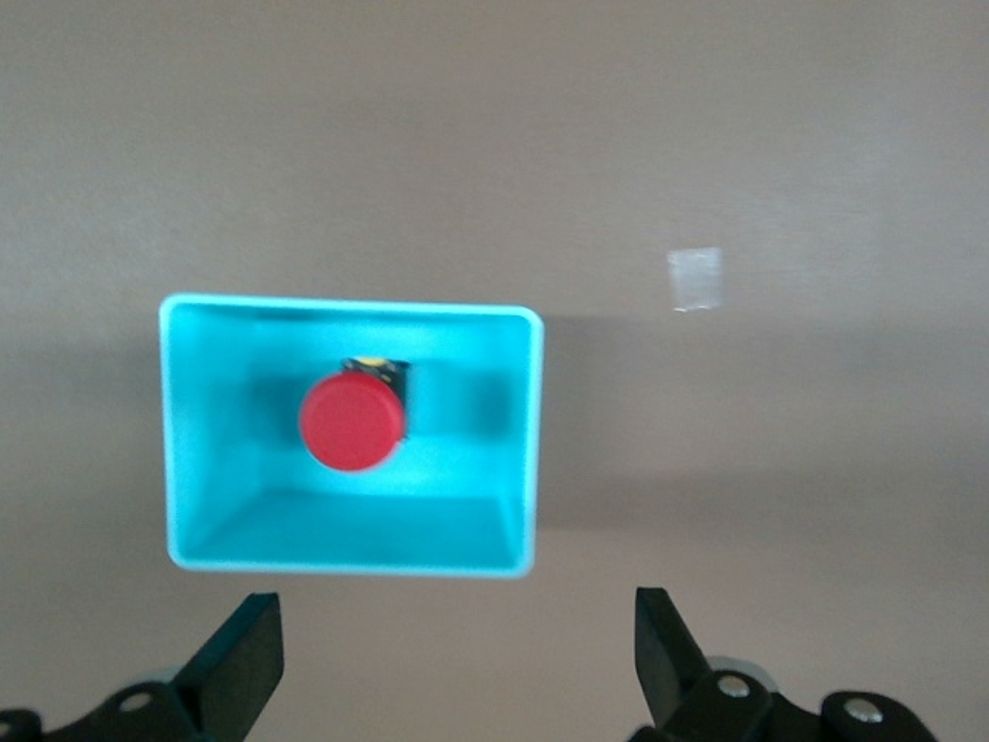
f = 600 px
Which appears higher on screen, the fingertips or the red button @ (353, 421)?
the red button @ (353, 421)

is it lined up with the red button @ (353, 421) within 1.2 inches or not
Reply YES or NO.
NO

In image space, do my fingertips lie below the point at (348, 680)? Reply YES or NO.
NO

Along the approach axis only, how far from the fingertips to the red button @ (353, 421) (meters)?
0.07 meters

